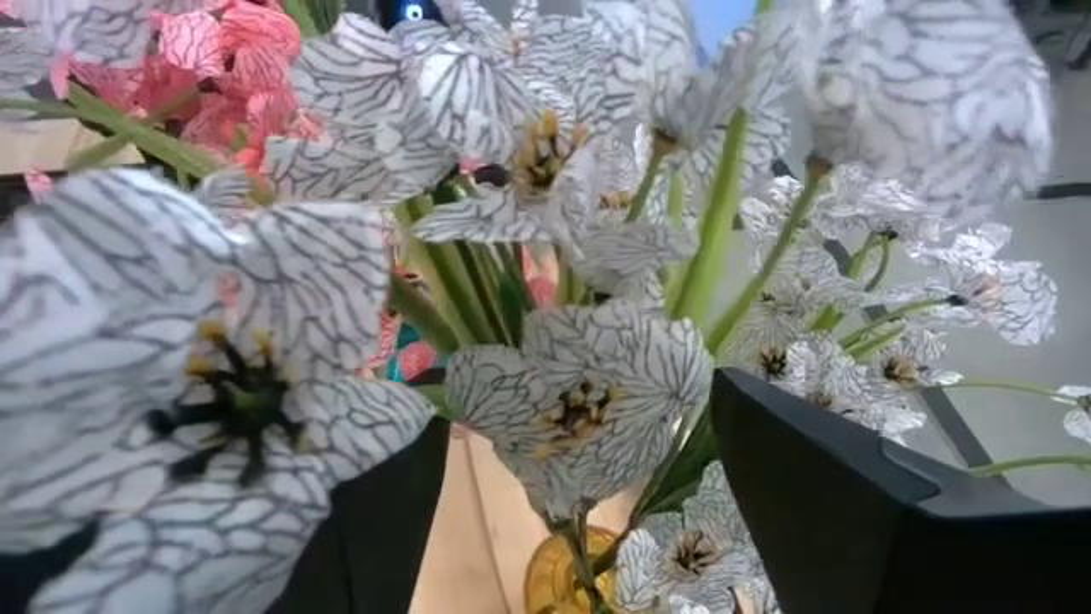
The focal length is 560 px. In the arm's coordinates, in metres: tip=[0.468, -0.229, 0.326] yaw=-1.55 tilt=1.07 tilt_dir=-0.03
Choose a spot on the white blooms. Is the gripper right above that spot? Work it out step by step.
White blooms: at (580, 401)
Where the gripper would land: (592, 407)
Gap right in the image ≈ -0.002 m
Gap up in the image ≈ 0.001 m
Image right, in the arm's axes = (cos(yaw), sin(yaw)) = (cos(-1.55), sin(-1.55)) = (0.021, -1.000)
Image up, in the arm's axes = (-sin(yaw), cos(yaw)) = (1.000, 0.021)
Move = gap right * image right + gap up * image up = -0.002 * (0.021, -1.000) + 0.001 * (1.000, 0.021) = (0.001, 0.002) m
New position = tip + move = (0.468, -0.229) + (0.001, 0.002) = (0.469, -0.227) m
Length of the move = sqrt(0.001^2 + 0.002^2) = 0.002 m
Lined up (within 0.02 m)? 0.002 < 0.02, so yes
